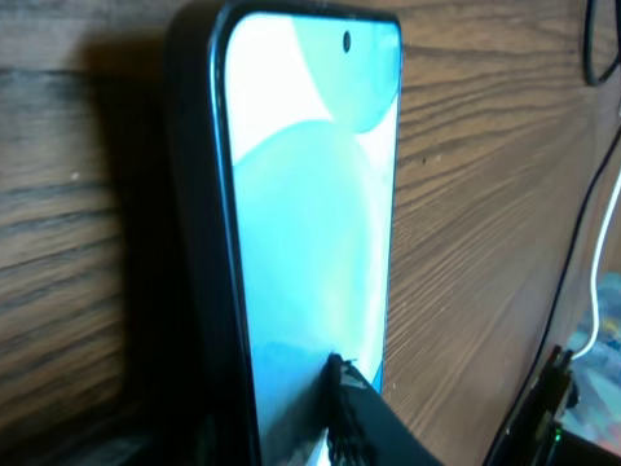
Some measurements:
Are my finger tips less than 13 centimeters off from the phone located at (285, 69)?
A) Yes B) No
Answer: A
